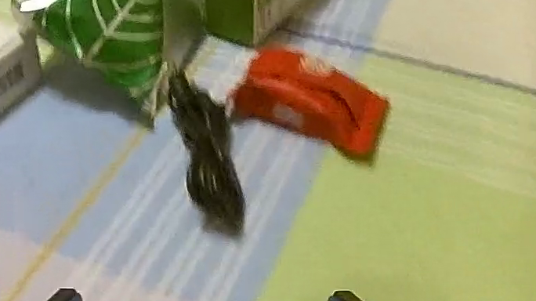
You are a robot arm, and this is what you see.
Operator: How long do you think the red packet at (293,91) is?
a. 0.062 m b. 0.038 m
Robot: a. 0.062 m
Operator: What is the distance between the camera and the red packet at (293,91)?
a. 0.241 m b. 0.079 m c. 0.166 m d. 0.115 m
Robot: a. 0.241 m
